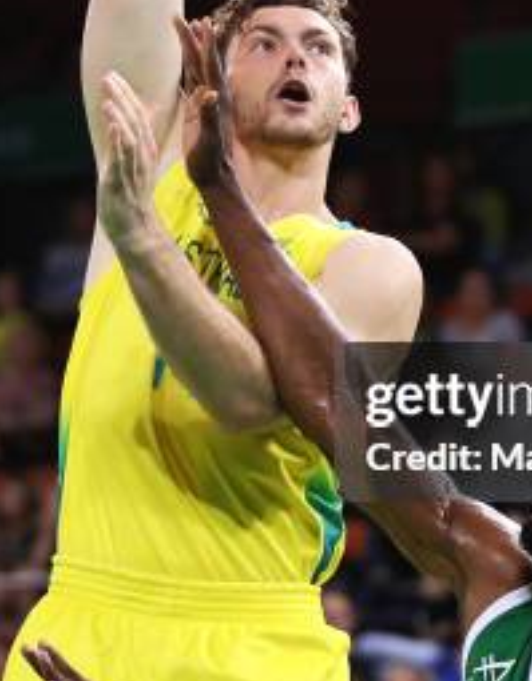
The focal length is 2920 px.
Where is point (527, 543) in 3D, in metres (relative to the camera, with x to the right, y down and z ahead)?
(0.36, 0.28, 4.01)

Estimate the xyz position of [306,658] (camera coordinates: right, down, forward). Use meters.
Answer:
(0.06, 0.51, 4.70)

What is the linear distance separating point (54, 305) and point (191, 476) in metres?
11.3

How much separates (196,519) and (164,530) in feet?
0.18

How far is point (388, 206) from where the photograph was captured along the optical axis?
50.7ft

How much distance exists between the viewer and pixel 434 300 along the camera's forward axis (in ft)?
44.3

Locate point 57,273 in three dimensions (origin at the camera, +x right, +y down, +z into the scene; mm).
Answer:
(-1150, -369, 16153)

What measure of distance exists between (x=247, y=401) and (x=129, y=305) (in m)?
0.46

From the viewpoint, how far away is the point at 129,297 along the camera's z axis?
4.82 metres

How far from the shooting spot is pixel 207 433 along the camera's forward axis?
466 centimetres

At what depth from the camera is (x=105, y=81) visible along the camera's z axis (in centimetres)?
455

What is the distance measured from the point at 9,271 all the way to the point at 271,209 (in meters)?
11.8

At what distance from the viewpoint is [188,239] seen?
15.8 feet

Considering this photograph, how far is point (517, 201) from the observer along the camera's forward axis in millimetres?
15028

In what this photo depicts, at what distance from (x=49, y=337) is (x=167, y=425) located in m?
10.8

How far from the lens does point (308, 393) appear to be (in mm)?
4363

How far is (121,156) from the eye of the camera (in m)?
4.38

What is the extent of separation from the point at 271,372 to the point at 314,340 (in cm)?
9
